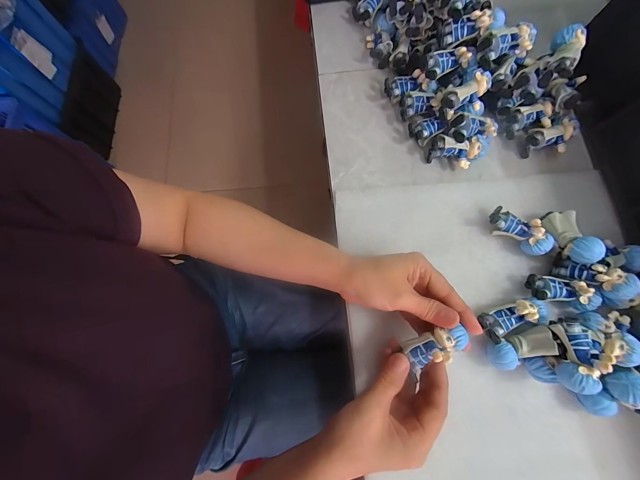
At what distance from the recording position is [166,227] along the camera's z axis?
0.27 metres

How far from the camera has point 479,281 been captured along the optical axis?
0.970ft

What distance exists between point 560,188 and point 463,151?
0.394 ft

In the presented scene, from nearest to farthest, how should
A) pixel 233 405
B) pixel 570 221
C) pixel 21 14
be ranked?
pixel 570 221 → pixel 233 405 → pixel 21 14

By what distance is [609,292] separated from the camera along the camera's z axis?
0.25 meters

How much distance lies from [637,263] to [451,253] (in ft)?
0.57

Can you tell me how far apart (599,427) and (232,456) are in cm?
44.9

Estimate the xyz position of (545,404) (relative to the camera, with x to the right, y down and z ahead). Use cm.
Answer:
(22.1, 16.2, 26.7)

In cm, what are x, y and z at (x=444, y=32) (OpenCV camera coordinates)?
(13.6, -22.6, 29.6)

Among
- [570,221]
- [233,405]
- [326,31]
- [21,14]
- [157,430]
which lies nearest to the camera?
[157,430]

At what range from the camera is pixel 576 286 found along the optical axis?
0.26 meters

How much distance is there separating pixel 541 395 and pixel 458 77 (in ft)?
1.14

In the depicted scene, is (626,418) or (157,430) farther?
(626,418)

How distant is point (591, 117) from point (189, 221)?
464 millimetres

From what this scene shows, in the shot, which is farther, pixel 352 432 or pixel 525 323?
pixel 525 323

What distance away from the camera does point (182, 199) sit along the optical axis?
0.29 meters

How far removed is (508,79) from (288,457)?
456 mm

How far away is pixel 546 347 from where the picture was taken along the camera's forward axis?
0.804 ft

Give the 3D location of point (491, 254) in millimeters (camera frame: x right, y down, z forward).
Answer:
(190, 16, 300)

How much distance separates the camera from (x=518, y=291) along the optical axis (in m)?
0.29

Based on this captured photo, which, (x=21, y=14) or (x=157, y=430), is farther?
(x=21, y=14)

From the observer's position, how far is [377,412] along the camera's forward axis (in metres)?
0.22

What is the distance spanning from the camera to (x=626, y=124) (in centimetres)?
28.9
